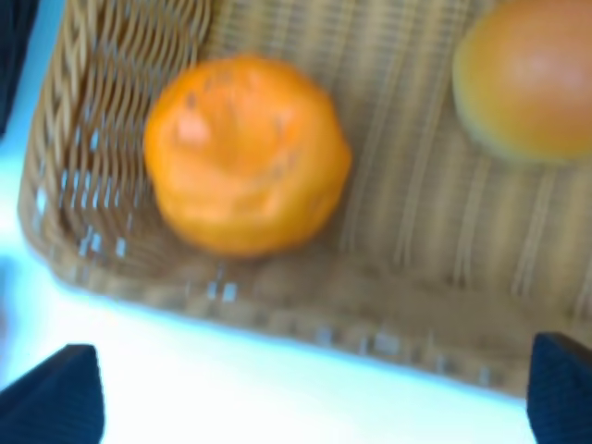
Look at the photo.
What forward advance puts the fingertips level with the dark basket at column 17, row 37?
a: 16.3 cm
b: 30.1 cm
Answer: a
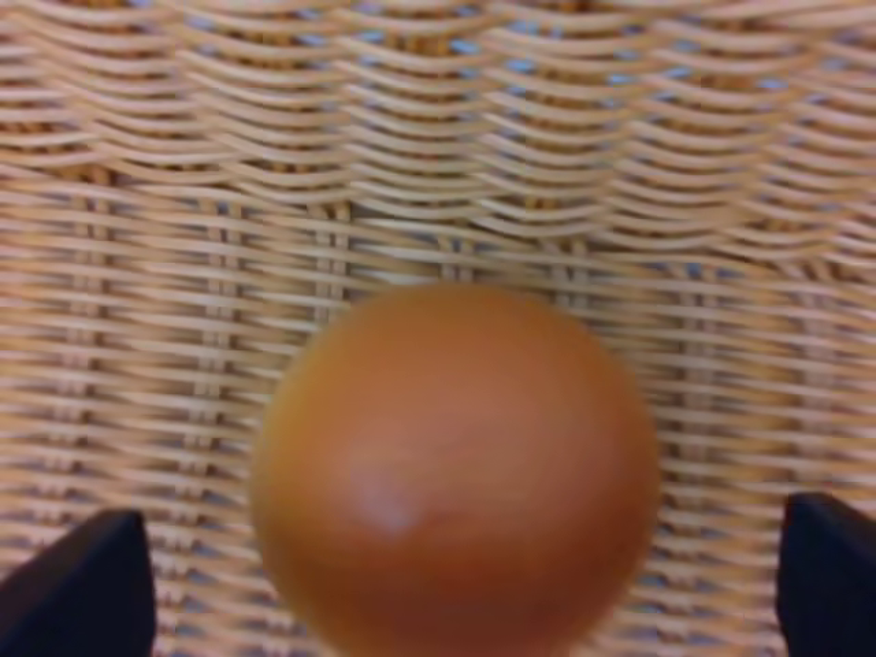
What forward advance puts the fingertips level with the tan basket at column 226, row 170?
a: 14.8 cm
b: 6.9 cm
c: 3.2 cm
Answer: b
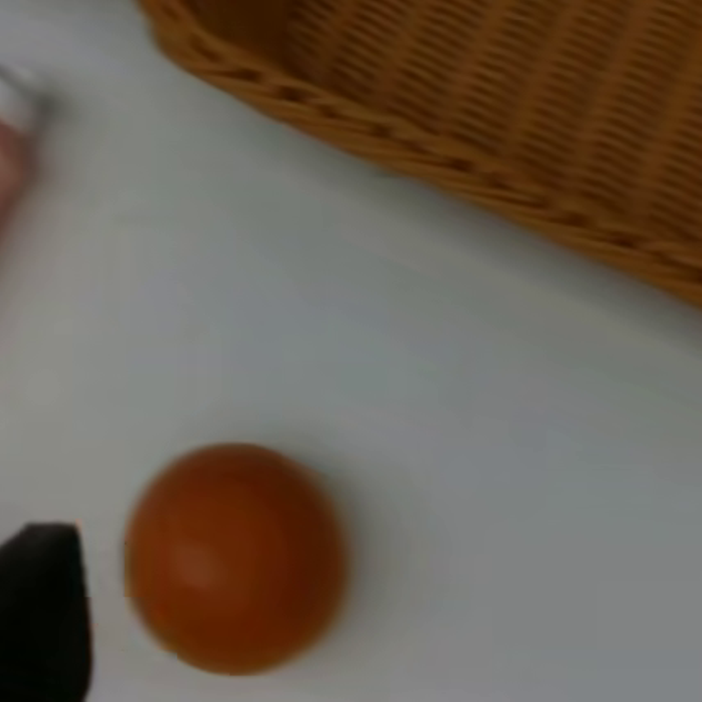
What forward advance puts the fingertips level with the tan basket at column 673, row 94?
a: 26.5 cm
b: 42.6 cm
Answer: a
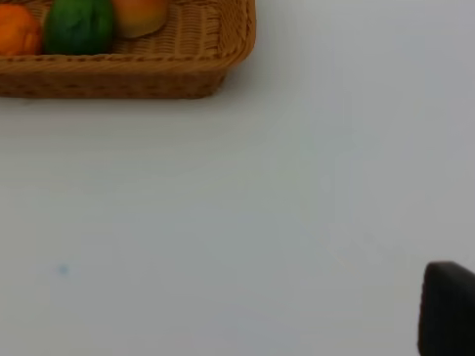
What forward advance puts the fingertips level with the tan basket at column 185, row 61?
a: 21.3 cm
b: 37.1 cm
Answer: b
